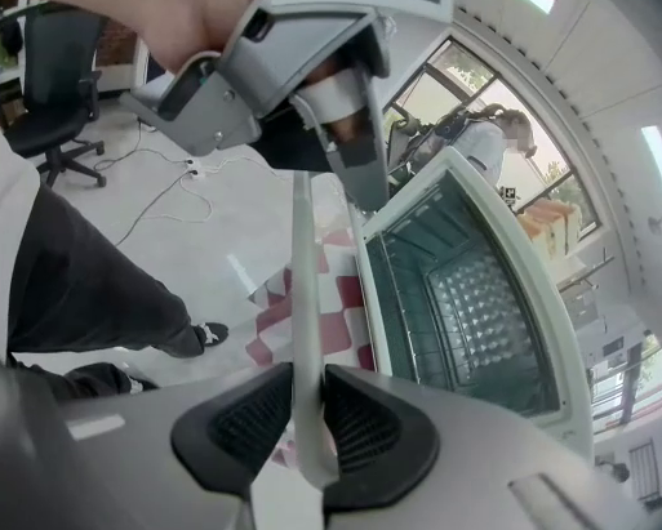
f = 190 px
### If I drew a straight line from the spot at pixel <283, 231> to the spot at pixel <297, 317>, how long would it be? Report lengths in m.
1.256m

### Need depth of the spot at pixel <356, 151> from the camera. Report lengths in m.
0.096m

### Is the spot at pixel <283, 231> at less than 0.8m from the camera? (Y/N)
N

